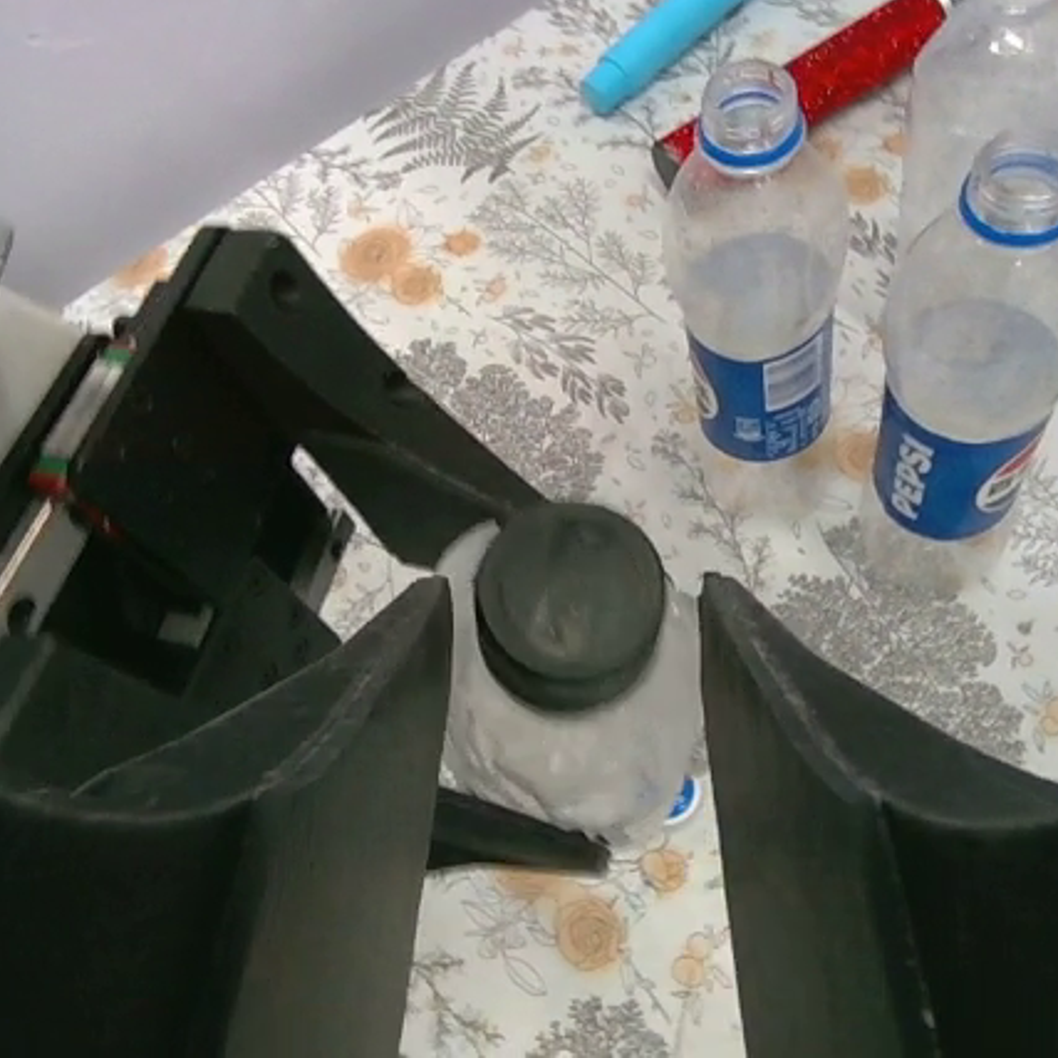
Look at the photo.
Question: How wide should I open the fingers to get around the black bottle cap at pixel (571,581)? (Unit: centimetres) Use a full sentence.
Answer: To fit around the black bottle cap at pixel (571,581), the fingers should spread 2.8 centimetres.

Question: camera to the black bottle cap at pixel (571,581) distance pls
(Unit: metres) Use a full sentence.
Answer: The distance from the camera to the black bottle cap at pixel (571,581) is 0.146 metres.

